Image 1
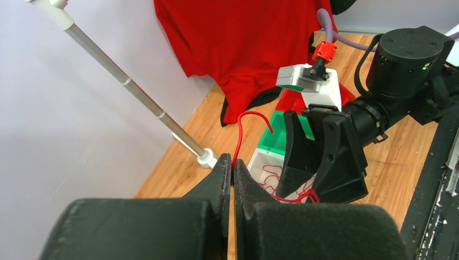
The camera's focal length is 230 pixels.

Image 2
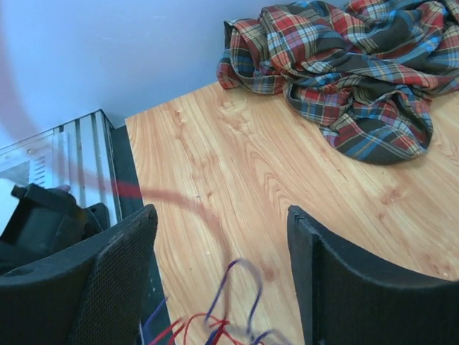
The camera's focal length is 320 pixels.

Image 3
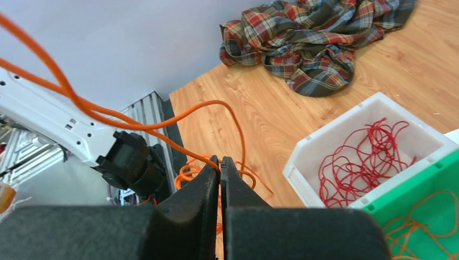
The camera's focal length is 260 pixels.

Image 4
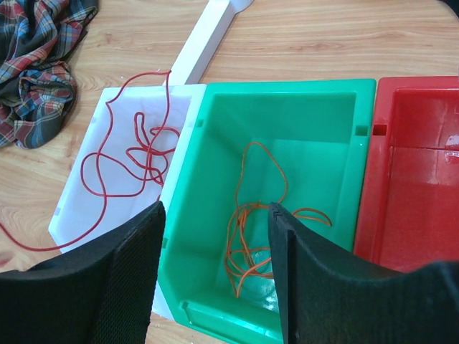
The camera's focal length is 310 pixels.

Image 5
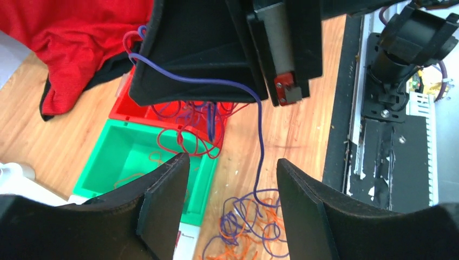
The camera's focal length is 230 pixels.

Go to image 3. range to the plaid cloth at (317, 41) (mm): 504
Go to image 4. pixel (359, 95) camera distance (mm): 183
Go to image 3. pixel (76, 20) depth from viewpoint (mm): 573
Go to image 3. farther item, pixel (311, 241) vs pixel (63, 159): pixel (63, 159)
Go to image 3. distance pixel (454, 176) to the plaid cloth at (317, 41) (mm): 322
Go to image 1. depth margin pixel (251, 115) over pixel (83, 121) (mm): 172
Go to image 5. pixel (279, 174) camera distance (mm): 133
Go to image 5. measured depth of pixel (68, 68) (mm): 470
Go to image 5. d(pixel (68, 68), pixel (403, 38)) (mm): 590
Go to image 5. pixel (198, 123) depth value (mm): 368
